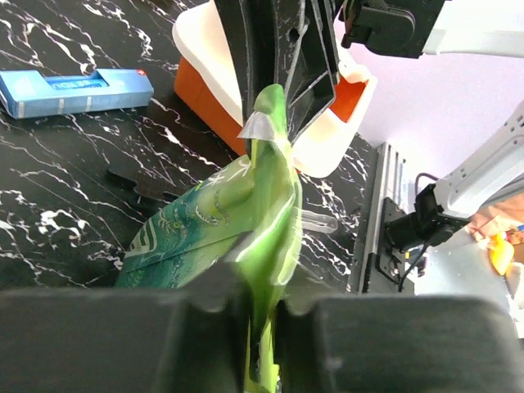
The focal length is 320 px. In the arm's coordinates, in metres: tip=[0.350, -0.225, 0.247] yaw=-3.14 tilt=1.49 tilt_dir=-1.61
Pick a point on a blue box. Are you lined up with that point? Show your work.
Blue box: at (29, 94)
Going straight down, the gripper lands at: (132, 333)
Error right in the image ~ -0.166 m
Error up in the image ~ 0.205 m
Image right, in the arm's axes = (cos(yaw), sin(yaw)) = (cos(-3.14), sin(-3.14)) = (-1.000, -0.002)
Image up, in the arm's axes = (-sin(yaw), cos(yaw)) = (0.002, -1.000)
Move = error right * image right + error up * image up = -0.166 * (-1.000, -0.002) + 0.205 * (0.002, -1.000) = (0.166, -0.205) m
New position = tip + move = (0.350, -0.225) + (0.166, -0.205) = (0.516, -0.430) m
Length of the move = sqrt(0.166**2 + (-0.205)**2) = 0.264 m
Lined up (within 0.02 m)? 0.264 >= 0.02, so no
